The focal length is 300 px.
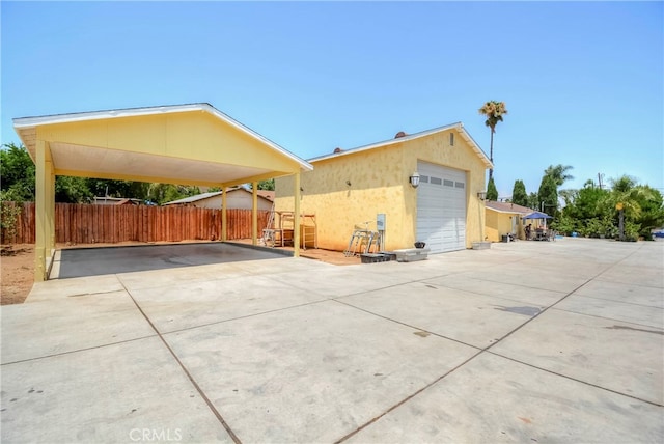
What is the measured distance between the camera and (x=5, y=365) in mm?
2701

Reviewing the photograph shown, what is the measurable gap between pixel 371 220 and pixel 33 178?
73.1 feet

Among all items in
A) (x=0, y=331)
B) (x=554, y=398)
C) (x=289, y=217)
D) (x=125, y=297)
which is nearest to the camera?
(x=554, y=398)

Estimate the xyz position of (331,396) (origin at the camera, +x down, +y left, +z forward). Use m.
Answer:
(1.29, 0.00, 2.25)

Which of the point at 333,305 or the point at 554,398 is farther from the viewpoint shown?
the point at 333,305

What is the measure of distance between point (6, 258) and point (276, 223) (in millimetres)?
10107

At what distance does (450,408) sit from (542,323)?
2721mm

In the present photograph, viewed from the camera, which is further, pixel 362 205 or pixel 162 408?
pixel 362 205

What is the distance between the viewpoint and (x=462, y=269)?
8430 millimetres

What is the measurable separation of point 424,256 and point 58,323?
9391mm

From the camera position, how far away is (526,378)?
2586 mm

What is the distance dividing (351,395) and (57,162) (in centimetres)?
1244

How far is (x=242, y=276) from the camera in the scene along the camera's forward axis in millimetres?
6996

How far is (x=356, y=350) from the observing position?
10.1 feet

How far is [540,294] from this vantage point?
18.6 ft

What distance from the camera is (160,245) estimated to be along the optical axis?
13.9 metres

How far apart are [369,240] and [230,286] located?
6.13 metres

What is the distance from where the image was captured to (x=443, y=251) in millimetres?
12969

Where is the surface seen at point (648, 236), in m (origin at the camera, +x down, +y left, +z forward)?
(1.13, -25.62, 24.58)

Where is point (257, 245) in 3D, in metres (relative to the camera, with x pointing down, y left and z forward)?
(1.03, 3.27, 13.39)

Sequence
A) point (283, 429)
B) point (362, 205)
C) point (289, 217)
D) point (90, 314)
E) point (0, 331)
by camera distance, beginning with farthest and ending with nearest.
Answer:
point (289, 217) → point (362, 205) → point (90, 314) → point (0, 331) → point (283, 429)

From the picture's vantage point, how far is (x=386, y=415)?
2037 mm

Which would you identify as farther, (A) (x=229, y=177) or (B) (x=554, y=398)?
(A) (x=229, y=177)
